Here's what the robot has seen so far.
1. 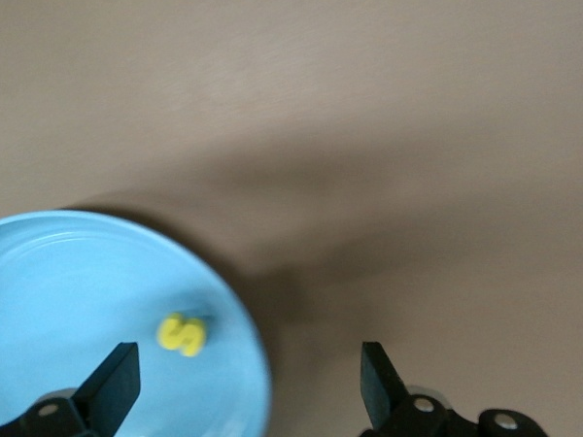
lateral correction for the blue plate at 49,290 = left
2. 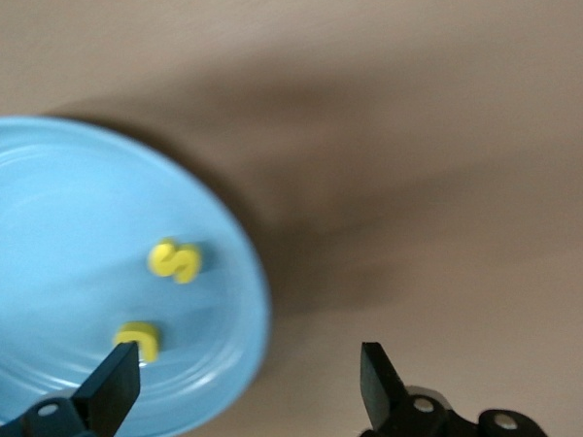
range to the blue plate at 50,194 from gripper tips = 0.123m
